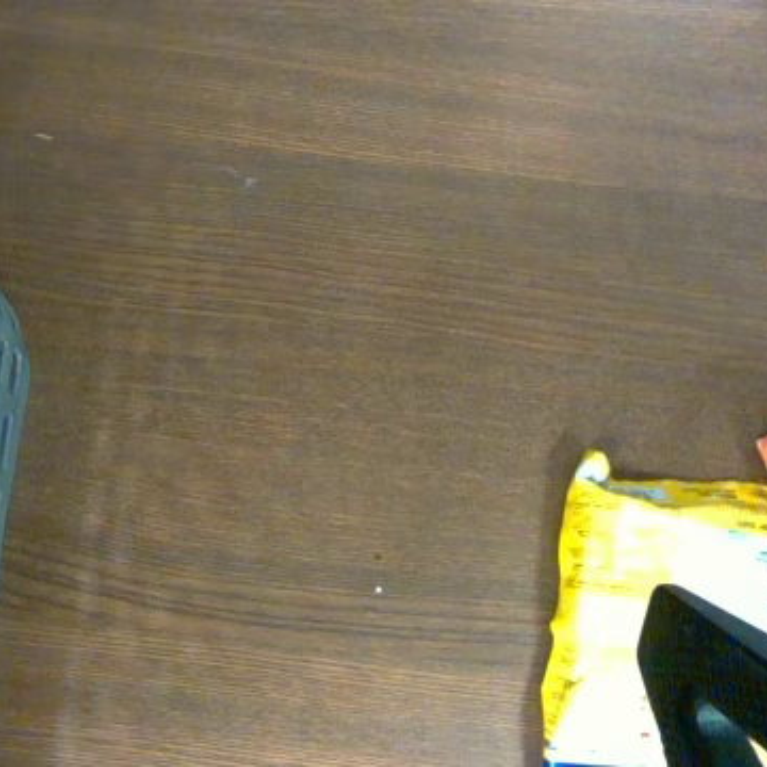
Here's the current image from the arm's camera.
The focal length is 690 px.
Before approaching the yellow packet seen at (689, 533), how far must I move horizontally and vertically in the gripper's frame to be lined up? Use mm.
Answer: right by 194, down by 146
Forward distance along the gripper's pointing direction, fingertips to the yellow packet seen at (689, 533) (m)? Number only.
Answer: 0.206
